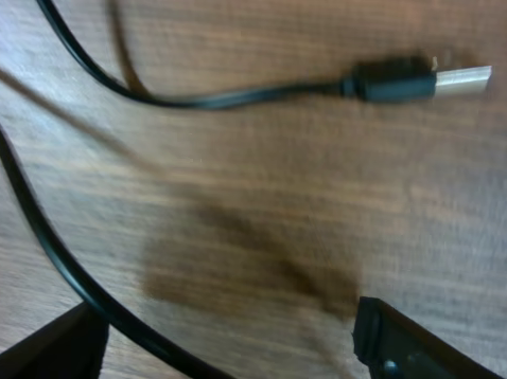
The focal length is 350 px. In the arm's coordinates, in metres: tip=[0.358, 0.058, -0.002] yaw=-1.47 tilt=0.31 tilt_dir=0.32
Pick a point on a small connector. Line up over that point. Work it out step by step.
Small connector: pixel (406, 77)
Going straight down, the gripper lands at: (239, 297)
Error right in the picture ≈ 0.040 m
Error up in the picture ≈ 0.062 m
Picture right, in the arm's axes = (cos(yaw), sin(yaw)) = (cos(-1.47), sin(-1.47)) = (0.101, -0.995)
Picture up, in the arm's axes = (-sin(yaw), cos(yaw)) = (0.995, 0.101)
Move = error right × picture right + error up × picture up = 0.040 × (0.101, -0.995) + 0.062 × (0.995, 0.101) = (0.066, -0.034) m
Goal = tip + move = (0.358, 0.058) + (0.066, -0.034) = (0.424, 0.024) m
Length of the move = √(0.066² + (-0.034)²) = 0.074 m
Lined up before the move (within 0.02 m)? 0.074 ≥ 0.02, so no
